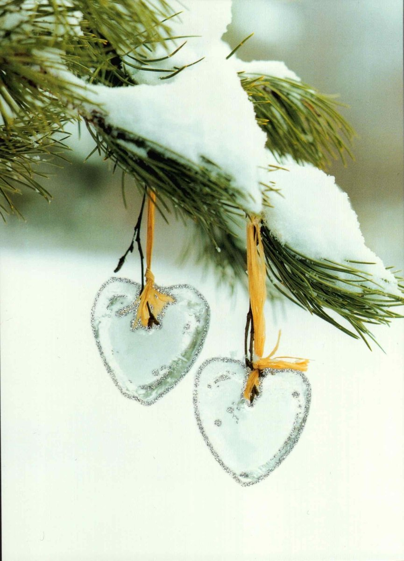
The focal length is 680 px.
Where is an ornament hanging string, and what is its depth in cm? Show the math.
Pixel: (258, 312)
Opposite edges: (252, 218), (252, 398)
Size in the image = 398 − 218 = 180 px
True size ≈ 10.7 cm
Distance = focal length × true size / size in the image = 680 × 10.7 / 180 = 40.4 cm
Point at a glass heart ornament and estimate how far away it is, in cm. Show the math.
Pixel: (148, 345)
Opposite edges: (98, 291), (185, 373)
Size in the image = √((185 − 98)² + (373 − 291)²) = 120 px
True size ≈ 8.4 cm
Distance = focal length × true size / size in the image = 680 × 8.4 / 120 = 47.6 cm
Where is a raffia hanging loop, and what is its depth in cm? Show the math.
Pixel: (149, 289)
Opposite edges: (148, 326), (152, 190)
Size in the image = √((152 − 148)² + (326 − 190)²) = 136 px
True size ≈ 9.2 cm
Distance = focal length × true size / size in the image = 680 × 9.2 / 136 = 46.0 cm
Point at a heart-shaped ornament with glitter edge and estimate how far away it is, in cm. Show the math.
Pixel: (251, 389)
Opposite edges: (249, 483), (258, 219)
Size in the image = √((258 − 249)² + (483 − 219)²) = 264 px
True size ≈ 17.7 cm
Distance = focal length × true size / size in the image = 680 × 17.7 / 264 = 45.6 cm
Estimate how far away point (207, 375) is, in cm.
45.9
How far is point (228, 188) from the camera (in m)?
0.326
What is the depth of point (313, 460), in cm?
57.9
